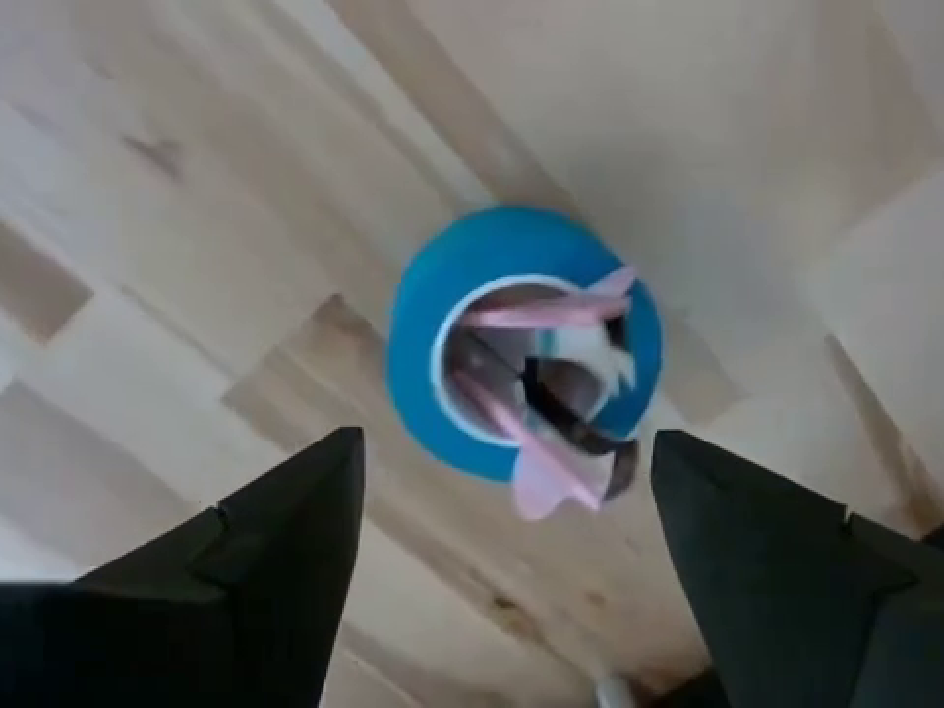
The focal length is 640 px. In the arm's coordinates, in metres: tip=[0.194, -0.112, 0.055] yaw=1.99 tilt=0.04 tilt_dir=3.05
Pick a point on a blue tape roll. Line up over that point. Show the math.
Blue tape roll: pixel (512, 242)
Where the gripper would land: (500, 400)
Offset right in the picture: about 0.003 m
Offset up in the picture: about 0.033 m
Picture right, in the arm's axes = (cos(yaw), sin(yaw)) = (cos(1.99), sin(1.99)) = (-0.407, 0.913)
Picture up, in the arm's axes = (-sin(yaw), cos(yaw)) = (-0.913, -0.407)
Move = offset right * picture right + offset up * picture up = 0.003 * (-0.407, 0.913) + 0.033 * (-0.913, -0.407) = (-0.031, -0.011) m
New position = tip + move = (0.194, -0.112) + (-0.031, -0.011) = (0.163, -0.123) m
Distance to move = sqrt((-0.031)^2 + (-0.011)^2) = 0.033 m
Already lined up (within 0.02 m)? 0.033 >= 0.02, so no
